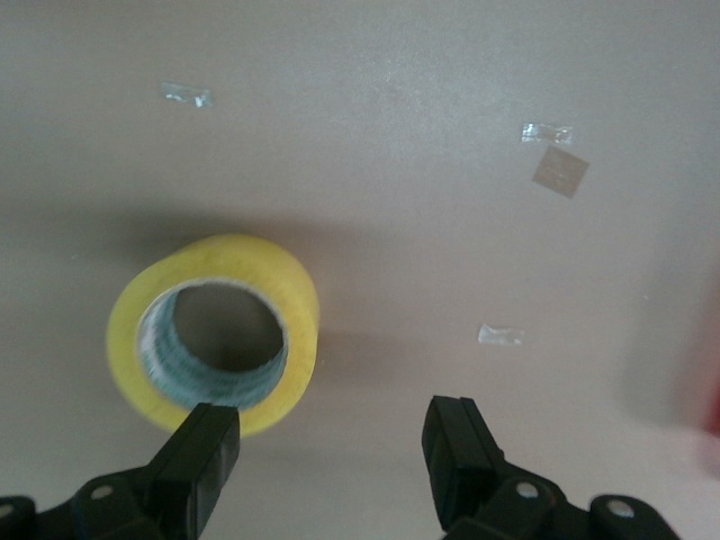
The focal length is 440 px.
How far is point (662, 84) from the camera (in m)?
0.26
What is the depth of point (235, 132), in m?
0.25
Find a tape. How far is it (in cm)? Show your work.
Location: (161, 377)
Edge pixels: (108, 326), (316, 339)
Span in pixels = √((316 − 108)² + (339 − 326)²) = 208 px
Actual span ≈ 10.6 cm
Distance from the camera = focal length × actual span / span in pixels = 440 × 10.6 / 208 = 22.4 cm
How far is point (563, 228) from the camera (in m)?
0.28
